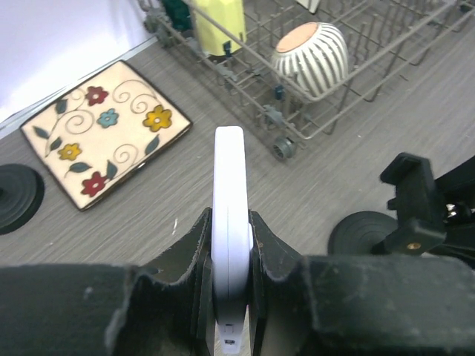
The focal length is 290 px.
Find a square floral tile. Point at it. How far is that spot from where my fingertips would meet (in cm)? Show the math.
Where the fingertips would meet: pixel (231, 215), depth ≈ 14.9 cm
Square floral tile: pixel (98, 133), depth ≈ 46.5 cm
Forward = object depth - fingertip depth = 46.5 - 14.9 = 31.6 cm
Right of the fingertips ≈ -22.1 cm
Down from the fingertips ≈ -9.2 cm
Total distance = √(forward² + right² + down²) = √(31.6² + (-22.1)² + (-9.2)²) = 39.6 cm
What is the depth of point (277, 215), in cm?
40.2
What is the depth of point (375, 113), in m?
0.466
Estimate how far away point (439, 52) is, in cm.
51.5
